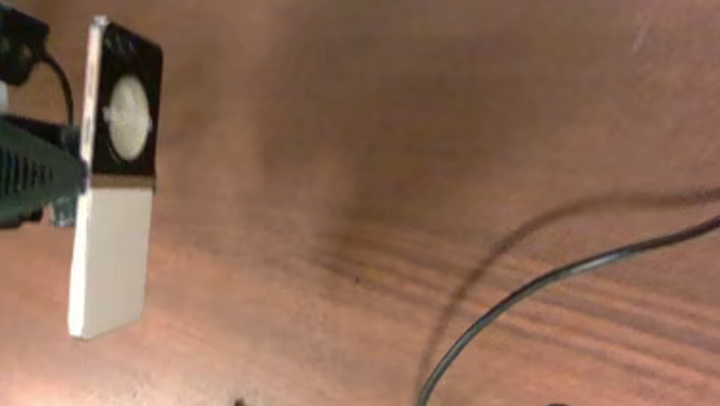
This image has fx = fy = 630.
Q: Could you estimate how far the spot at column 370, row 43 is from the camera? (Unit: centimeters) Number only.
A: 42.9
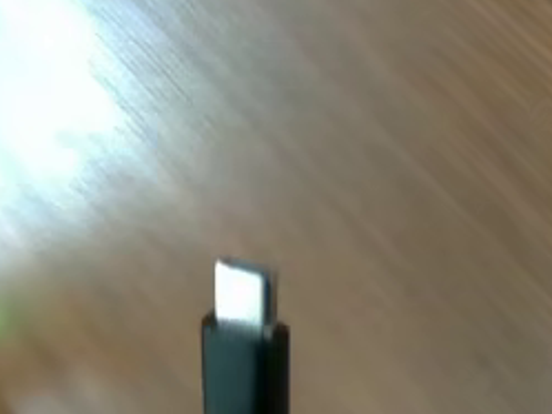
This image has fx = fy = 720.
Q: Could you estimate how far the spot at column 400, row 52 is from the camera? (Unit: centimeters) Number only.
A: 17.4
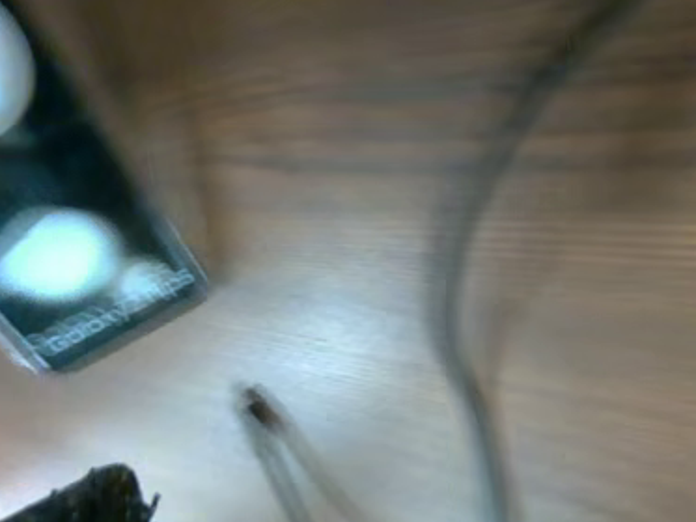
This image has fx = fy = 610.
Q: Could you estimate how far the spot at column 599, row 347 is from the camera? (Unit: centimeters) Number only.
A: 15.7
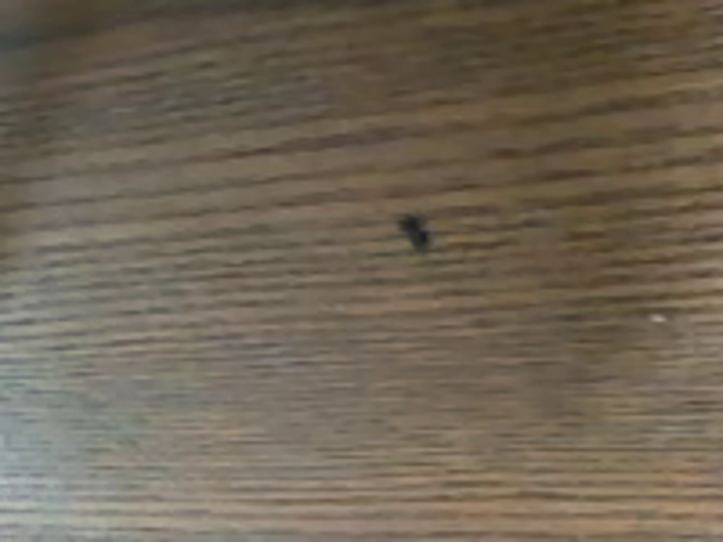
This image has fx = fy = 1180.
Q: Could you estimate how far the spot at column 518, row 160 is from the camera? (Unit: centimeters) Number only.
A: 12.8
